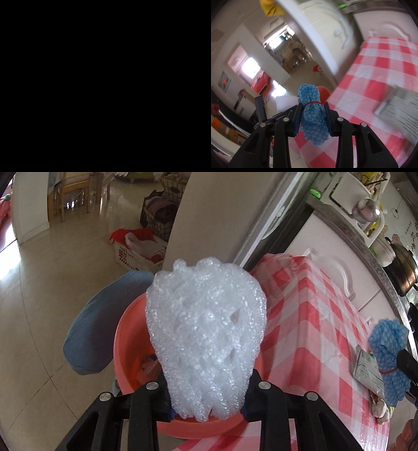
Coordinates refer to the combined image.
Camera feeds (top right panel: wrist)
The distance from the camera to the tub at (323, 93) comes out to 0.424m.
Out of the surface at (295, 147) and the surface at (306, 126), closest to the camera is the surface at (306, 126).
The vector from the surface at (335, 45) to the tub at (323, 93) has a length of 0.281m.
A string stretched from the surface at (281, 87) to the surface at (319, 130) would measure 2.290m.
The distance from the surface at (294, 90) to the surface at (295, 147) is 1.536m.
